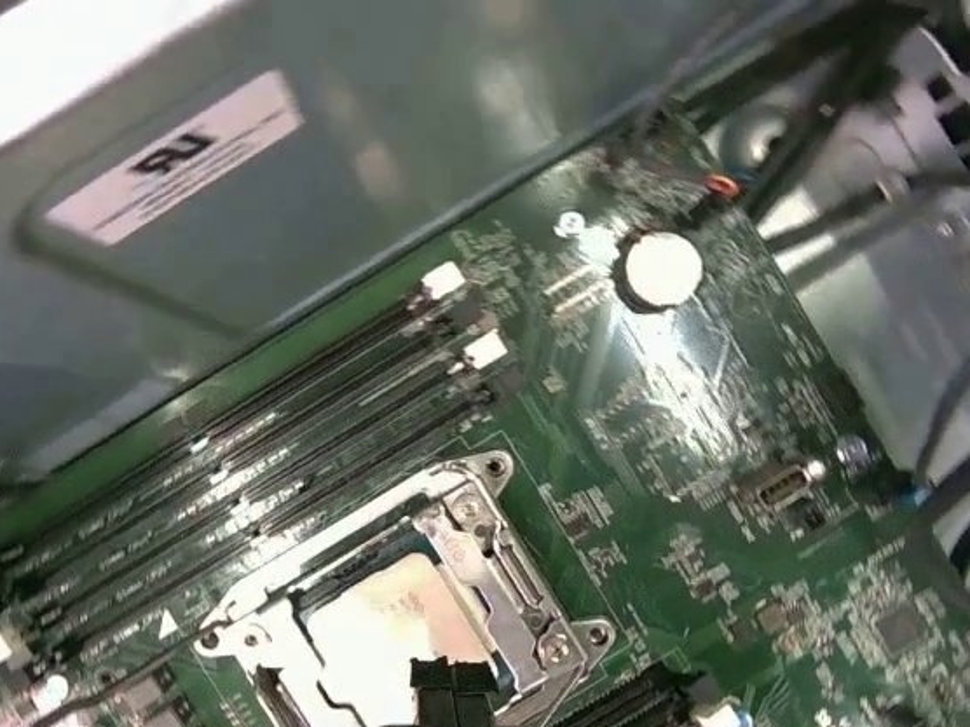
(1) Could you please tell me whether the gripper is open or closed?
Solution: It looks closed.
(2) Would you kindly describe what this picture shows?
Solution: It shows the inside of a computer from above, with a green motherboard holding a processor in a metal socket, long memory slots and a round coin battery, beside a large grey metal panel with a label, while dark gripper fingertips appear at the bottom edge.
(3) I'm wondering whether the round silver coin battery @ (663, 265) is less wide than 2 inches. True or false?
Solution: True
